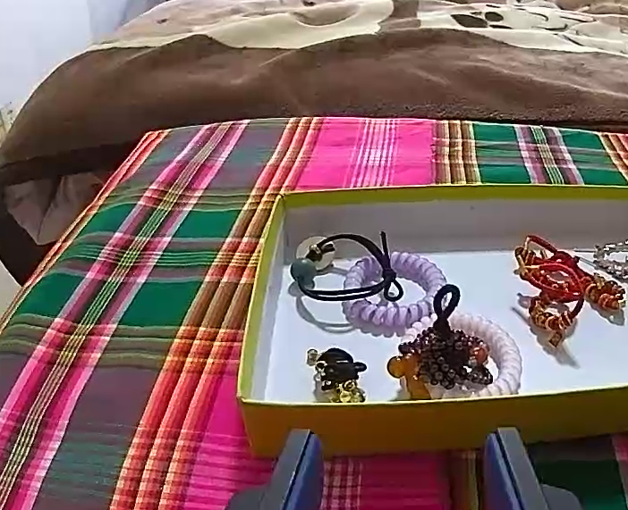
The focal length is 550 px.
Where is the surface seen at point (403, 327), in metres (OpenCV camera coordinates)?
(0.041, 0.033, 0.249)

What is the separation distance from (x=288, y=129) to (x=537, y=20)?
2.785 feet

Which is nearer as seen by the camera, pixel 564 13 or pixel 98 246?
pixel 98 246

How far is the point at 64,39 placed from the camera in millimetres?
1790

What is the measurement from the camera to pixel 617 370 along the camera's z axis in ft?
0.70

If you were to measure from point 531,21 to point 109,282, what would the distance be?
104.7 centimetres

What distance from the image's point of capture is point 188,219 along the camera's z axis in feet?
1.17

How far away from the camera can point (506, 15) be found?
1.04 m

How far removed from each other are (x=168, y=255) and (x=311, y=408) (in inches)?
6.87

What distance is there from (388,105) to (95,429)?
62.3 centimetres

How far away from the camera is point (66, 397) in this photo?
0.765 ft

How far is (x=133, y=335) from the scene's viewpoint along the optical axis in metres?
0.27

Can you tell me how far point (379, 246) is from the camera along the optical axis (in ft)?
1.01

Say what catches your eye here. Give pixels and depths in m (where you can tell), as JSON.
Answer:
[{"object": "purple coil band", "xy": [393, 285]}, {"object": "small black-and-gold charm", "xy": [339, 374], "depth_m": 0.216}, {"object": "brown blanket", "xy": [415, 53], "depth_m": 0.832}, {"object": "red knotted cord", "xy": [563, 289]}, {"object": "shallow yellow-rimmed box", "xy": [504, 414], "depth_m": 0.177}]

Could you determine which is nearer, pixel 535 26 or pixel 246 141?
pixel 246 141

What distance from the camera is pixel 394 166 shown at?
394 millimetres

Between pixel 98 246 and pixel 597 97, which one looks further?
pixel 597 97

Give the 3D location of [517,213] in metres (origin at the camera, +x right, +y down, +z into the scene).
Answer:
(0.115, -0.025, 0.297)
